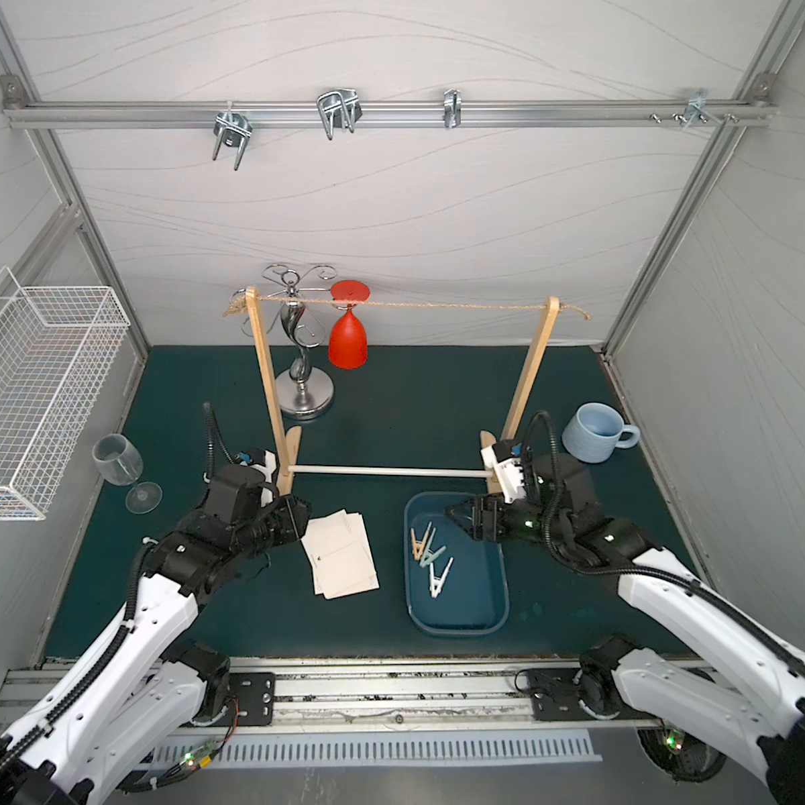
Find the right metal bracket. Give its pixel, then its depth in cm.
(696, 112), 79.3 cm
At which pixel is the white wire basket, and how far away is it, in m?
(21, 379), 0.751 m
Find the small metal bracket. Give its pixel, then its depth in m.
(451, 113), 0.800 m
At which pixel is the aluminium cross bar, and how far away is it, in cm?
(335, 109), 78.5 cm
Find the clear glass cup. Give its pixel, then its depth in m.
(119, 463), 0.882 m
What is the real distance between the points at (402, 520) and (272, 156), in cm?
69.2
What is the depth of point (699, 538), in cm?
97.9
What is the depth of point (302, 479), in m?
1.006
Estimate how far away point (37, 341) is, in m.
0.799
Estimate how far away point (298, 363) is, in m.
1.066
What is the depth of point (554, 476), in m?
0.608
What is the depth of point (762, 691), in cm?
44.7
